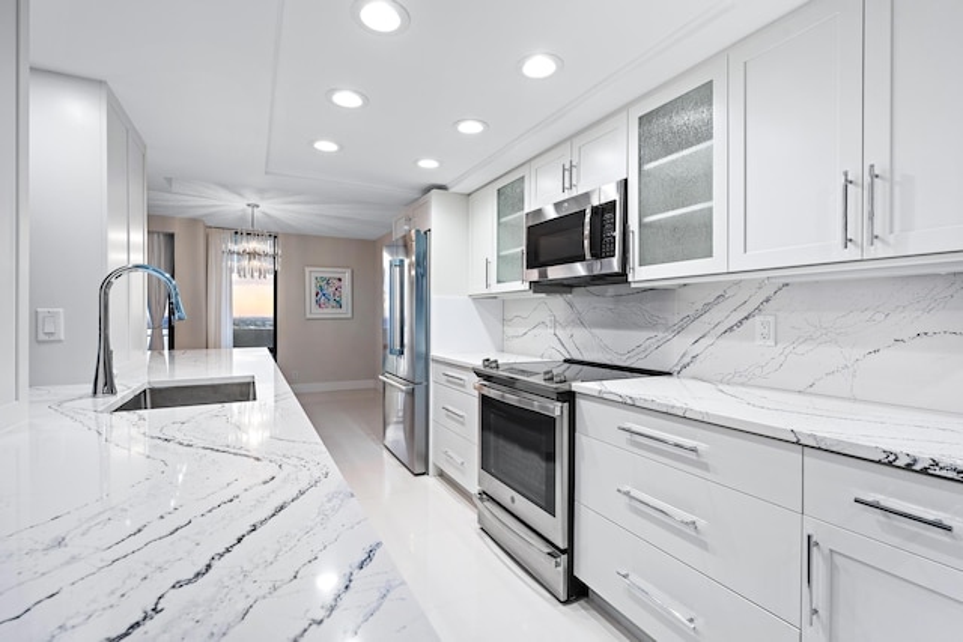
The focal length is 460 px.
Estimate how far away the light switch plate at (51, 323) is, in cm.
191.6
